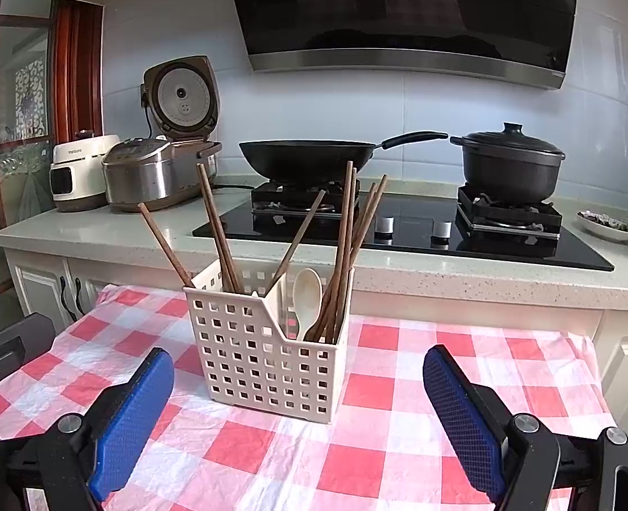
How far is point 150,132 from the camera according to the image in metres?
1.12

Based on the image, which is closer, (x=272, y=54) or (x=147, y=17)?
(x=272, y=54)

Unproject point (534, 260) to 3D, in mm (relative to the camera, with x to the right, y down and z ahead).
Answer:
(369, 7, 502)

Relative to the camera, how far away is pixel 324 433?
322 mm

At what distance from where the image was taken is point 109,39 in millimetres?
1040

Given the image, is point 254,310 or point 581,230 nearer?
point 254,310

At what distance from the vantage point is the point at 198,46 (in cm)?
99.1

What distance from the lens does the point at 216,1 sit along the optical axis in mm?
915

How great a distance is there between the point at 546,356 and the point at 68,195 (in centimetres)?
121.6

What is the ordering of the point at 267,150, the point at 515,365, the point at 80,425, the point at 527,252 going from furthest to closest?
the point at 267,150 > the point at 527,252 > the point at 515,365 > the point at 80,425

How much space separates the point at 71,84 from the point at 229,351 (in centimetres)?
140.7

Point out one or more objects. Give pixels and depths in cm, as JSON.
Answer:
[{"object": "chopsticks", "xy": [342, 248], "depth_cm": 33.5}]

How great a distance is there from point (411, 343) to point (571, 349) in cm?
26.4

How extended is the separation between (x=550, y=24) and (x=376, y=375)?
36.37 inches

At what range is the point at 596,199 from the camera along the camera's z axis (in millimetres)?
861

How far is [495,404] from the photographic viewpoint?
0.08 m

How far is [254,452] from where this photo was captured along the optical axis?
297mm

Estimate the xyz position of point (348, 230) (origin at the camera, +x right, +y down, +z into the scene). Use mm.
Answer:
(33, -24, 334)
